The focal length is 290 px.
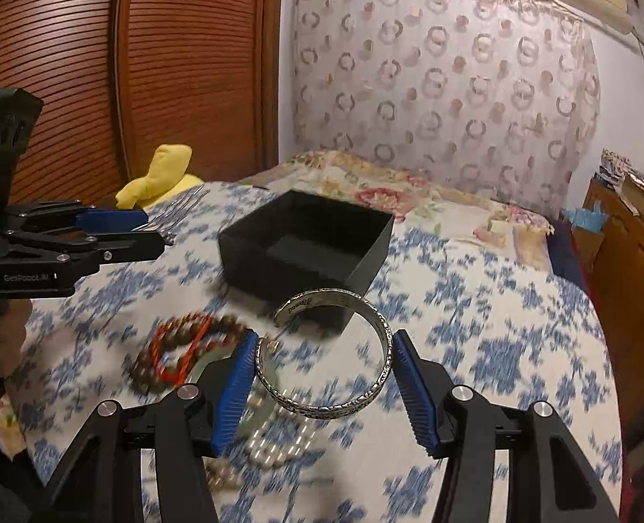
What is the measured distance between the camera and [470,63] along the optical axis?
4.586 ft

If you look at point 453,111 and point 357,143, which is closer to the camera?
point 453,111

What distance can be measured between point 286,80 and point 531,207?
2.119 metres

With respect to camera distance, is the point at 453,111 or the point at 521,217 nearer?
the point at 521,217

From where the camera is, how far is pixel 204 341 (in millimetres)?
220

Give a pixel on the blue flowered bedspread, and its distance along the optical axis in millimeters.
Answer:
[491, 347], 219 millimeters

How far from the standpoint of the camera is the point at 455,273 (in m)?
0.307

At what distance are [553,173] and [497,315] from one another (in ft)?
6.477

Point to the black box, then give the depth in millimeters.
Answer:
(308, 249), 334 millimeters

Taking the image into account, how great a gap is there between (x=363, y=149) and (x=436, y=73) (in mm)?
820

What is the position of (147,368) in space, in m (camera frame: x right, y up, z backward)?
(-0.133, -0.081, -0.179)

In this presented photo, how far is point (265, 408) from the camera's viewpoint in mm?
166

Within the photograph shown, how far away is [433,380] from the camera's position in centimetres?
8.4

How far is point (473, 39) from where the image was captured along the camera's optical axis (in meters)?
1.286

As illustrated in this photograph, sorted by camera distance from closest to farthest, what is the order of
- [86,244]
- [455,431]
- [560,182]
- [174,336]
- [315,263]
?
[455,431], [86,244], [174,336], [315,263], [560,182]

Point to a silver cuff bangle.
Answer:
(327, 357)

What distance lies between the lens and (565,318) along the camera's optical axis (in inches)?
9.54

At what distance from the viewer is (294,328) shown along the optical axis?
239mm

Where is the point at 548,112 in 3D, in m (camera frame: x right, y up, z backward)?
(1.497, 0.996, -1.274)

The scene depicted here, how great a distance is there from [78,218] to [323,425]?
0.229m
